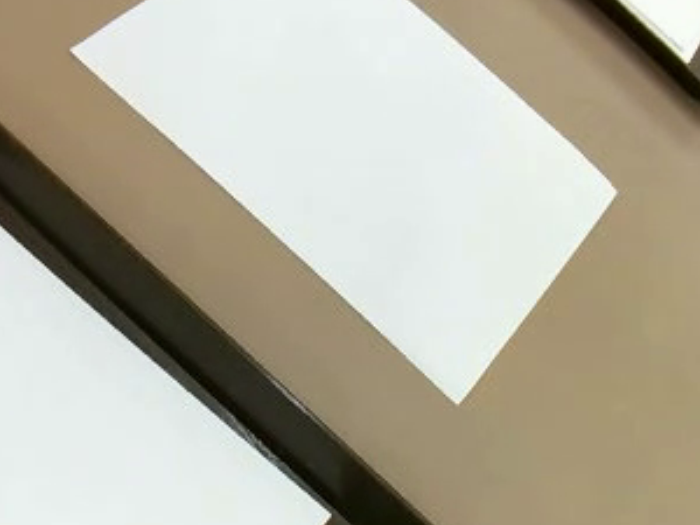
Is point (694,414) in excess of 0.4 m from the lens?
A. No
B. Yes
B
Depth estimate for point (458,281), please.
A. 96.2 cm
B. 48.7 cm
B
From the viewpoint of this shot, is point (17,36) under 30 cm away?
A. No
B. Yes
A
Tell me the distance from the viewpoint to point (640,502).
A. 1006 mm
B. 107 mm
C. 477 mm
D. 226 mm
C
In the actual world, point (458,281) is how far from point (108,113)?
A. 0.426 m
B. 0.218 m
B
